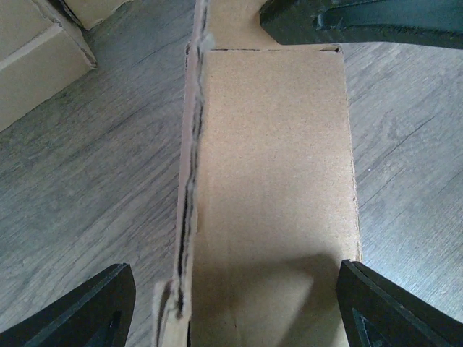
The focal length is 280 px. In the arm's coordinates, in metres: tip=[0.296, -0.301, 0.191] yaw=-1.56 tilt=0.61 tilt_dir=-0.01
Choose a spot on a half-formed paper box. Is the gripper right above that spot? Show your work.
Half-formed paper box: at (274, 166)
Going straight down, the gripper lands at: (236, 279)
Offset right in the image: about 0.013 m
Offset up in the image: about 0.038 m
Image right, in the arm's axes = (cos(yaw), sin(yaw)) = (cos(-1.56), sin(-1.56)) = (0.011, -1.000)
Image up, in the arm's axes = (-sin(yaw), cos(yaw)) = (1.000, 0.011)
Move = offset right * image right + offset up * image up = 0.013 * (0.011, -1.000) + 0.038 * (1.000, 0.011) = (0.038, -0.013) m
Goal = tip + move = (0.296, -0.301) + (0.038, -0.013) = (0.334, -0.314) m
Length of the move = sqrt(0.038^2 + (-0.013)^2) = 0.040 m
Lined up (within 0.02 m)? 0.040 >= 0.02, so no
